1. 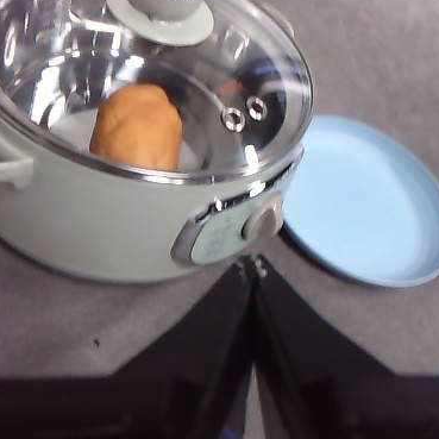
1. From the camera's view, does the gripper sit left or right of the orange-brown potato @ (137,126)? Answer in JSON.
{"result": "right"}
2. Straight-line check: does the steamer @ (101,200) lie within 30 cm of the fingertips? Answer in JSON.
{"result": true}
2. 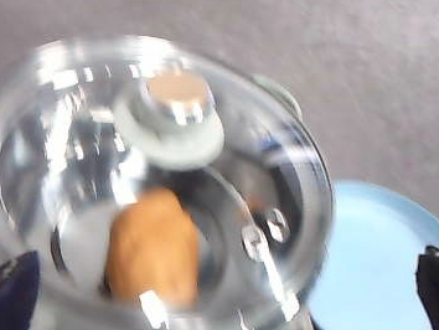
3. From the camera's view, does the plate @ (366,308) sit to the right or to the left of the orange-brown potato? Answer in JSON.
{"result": "right"}
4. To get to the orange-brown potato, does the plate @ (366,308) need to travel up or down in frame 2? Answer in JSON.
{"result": "up"}
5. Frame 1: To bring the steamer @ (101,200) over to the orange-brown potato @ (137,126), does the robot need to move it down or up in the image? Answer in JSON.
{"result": "up"}
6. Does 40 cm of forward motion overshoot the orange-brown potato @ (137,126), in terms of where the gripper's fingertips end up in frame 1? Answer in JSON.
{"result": true}
